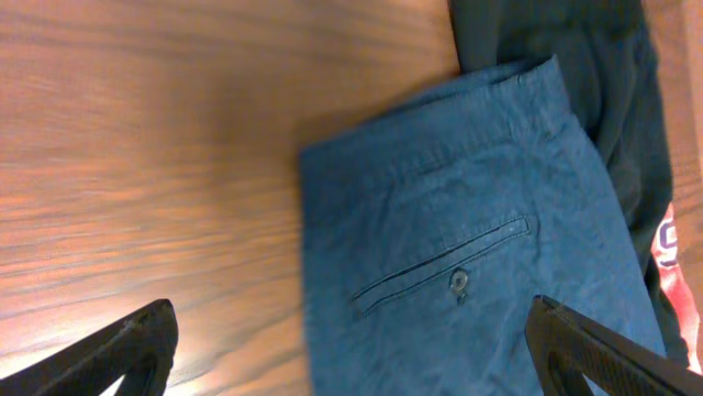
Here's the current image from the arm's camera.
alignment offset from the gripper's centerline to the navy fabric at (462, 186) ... 7.6 cm right, then 2.2 cm down.
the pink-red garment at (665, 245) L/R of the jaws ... Right.
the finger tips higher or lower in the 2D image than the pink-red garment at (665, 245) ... Lower.
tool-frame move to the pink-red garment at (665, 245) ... 30.1 cm right, then 11.1 cm down, then 21.8 cm forward.
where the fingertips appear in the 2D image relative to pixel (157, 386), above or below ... Above.
